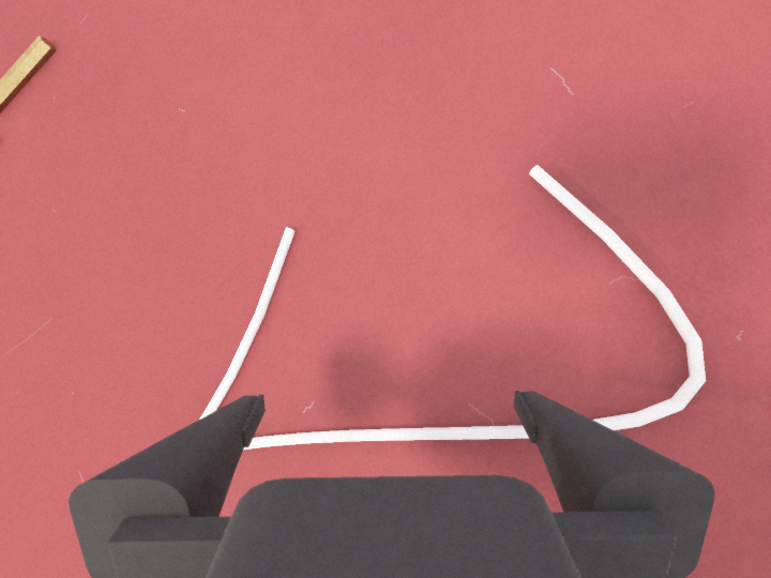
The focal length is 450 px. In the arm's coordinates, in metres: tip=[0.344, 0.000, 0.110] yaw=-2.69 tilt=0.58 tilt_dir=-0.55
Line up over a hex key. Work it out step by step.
Hex key: at (25, 70)
Going straight down, the gripper lands at: (417, 393)
Gap right in the picture ≈ -0.216 m
Gap up in the picture ≈ 0.174 m
Picture right, in the arm's axes = (cos(yaw), sin(yaw)) = (cos(-2.69), sin(-2.69)) = (-0.900, -0.436)
Picture up, in the arm's axes = (-sin(yaw), cos(yaw)) = (0.436, -0.900)
Move = gap right × picture right + gap up × picture up = -0.216 × (-0.900, -0.436) + 0.174 × (0.436, -0.900) = (0.270, -0.062) m
Goal = tip + move = (0.344, 0.000) + (0.270, -0.062) = (0.614, -0.062) m
Length of the move = √(0.270² + (-0.062)²) = 0.277 m
Lined up before the move (within 0.02 m)? 0.277 ≥ 0.02, so no
